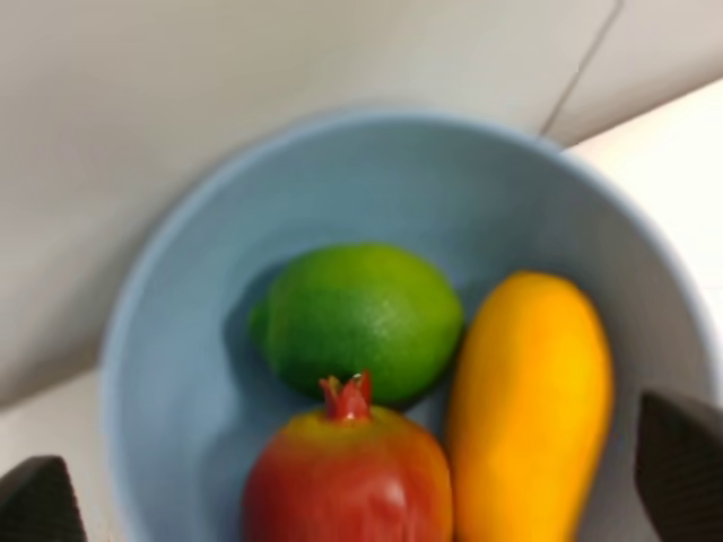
Is it the case that the pomegranate near x=349, y=480 lies farther from the camera than the mango near x=532, y=407? No.
Is it the case that the point at x=150, y=23 lies farther from the camera than the bowl near x=182, y=339? No.
Is it the case that the green fruit near x=360, y=315 lies farther from the camera than the point at x=136, y=17? Yes.
Is it the case that the point at x=653, y=465 lies farther from the camera than the point at x=524, y=223? No.
Is it the case that the point at x=513, y=360 lies farther from the camera than the point at x=479, y=115? No.
